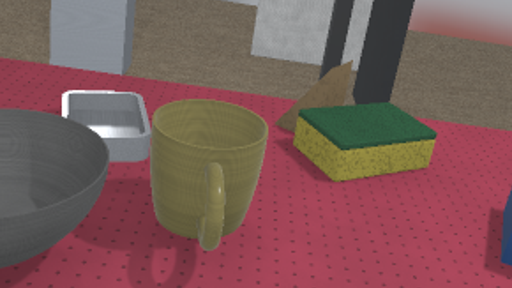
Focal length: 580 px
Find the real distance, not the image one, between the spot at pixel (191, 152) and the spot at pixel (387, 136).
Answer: 19.3 centimetres.
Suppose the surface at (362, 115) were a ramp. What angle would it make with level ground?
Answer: 0 deg.
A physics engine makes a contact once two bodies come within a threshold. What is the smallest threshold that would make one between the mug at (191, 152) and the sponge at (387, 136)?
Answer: 8.2 centimetres.
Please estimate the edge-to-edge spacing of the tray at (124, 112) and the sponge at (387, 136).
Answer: 12.4 centimetres.
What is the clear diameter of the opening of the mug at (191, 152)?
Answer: 6.9 centimetres.
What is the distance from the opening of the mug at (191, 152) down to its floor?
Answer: 6.4 centimetres.
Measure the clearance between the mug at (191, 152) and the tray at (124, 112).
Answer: 4.4 centimetres.
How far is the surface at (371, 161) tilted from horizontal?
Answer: 90 deg.
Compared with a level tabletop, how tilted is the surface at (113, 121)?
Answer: 0 deg.
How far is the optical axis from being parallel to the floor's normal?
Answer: 64 deg.
